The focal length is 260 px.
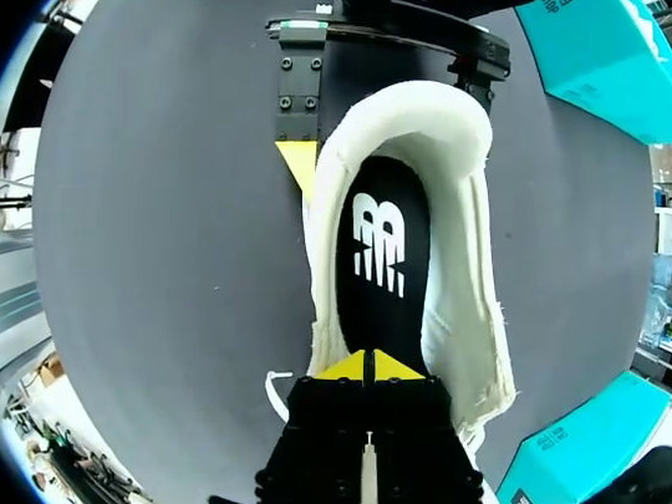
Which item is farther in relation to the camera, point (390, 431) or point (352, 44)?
point (352, 44)

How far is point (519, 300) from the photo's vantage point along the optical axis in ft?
0.61

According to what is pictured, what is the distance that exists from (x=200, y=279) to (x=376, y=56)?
216 mm

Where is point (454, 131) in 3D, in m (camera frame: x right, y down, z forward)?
(0.036, -0.039, 0.070)

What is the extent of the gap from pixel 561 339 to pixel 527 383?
6.4 centimetres

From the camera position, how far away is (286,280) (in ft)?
0.59

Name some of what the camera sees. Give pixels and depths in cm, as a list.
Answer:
- shoe (478, 310): 9.8 cm
- black insole (378, 261): 14.1 cm

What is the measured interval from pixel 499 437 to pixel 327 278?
31.0 centimetres

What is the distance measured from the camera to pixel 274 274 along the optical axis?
180mm

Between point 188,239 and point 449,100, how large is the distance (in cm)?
18.8

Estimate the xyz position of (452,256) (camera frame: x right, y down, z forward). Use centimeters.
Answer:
(5.6, 0.2, 11.8)

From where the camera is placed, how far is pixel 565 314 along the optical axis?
0.19 metres

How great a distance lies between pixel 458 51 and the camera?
0.311ft

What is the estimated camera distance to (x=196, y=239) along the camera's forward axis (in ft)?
0.58

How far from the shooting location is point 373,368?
0.314ft

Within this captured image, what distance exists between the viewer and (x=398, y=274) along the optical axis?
0.466ft

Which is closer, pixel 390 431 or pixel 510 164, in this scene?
pixel 390 431

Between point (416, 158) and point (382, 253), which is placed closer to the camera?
point (416, 158)
